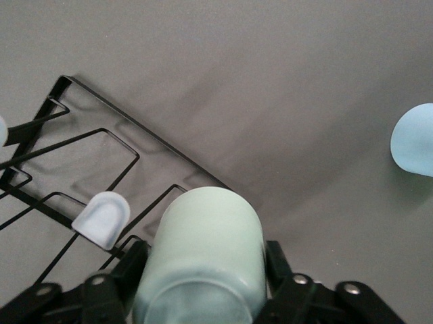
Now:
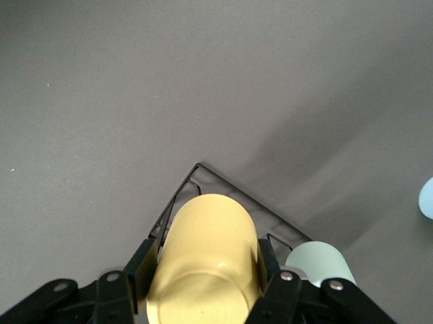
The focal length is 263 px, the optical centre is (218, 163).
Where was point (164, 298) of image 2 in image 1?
moved
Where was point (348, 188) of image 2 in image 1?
[292, 123]
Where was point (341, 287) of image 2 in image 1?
on the gripper
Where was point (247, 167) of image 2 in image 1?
[143, 86]
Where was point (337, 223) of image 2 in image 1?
[278, 174]
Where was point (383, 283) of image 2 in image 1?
[343, 261]
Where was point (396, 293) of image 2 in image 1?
[361, 275]
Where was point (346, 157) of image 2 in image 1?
[287, 76]
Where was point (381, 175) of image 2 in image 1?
[338, 106]
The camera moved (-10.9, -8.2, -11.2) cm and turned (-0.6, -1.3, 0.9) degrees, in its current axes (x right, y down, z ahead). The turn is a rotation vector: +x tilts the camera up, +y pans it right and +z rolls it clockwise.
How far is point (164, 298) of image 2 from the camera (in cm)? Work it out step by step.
In image 1: it moved, so can't triangulate
Depth by eye ≈ 12.1 cm
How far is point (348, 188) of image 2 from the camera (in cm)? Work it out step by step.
In image 1: (292, 123)
Lens distortion: small
Without the rotation = (292, 123) rotated by (0.6, 1.3, -0.9) degrees = (298, 119)
Shift in y = 119 - 188 = -69 px
Pixels from centre = 119 - 163 = -44 px
Depth = (focal length · move down - pixels from centre · move ahead) / shift = (263 · (-8.2) - (-44) · (-11.2)) / (-69) = (-2156.6 - 492.8) / (-69) = -2649.4 / (-69) = 38.4 cm
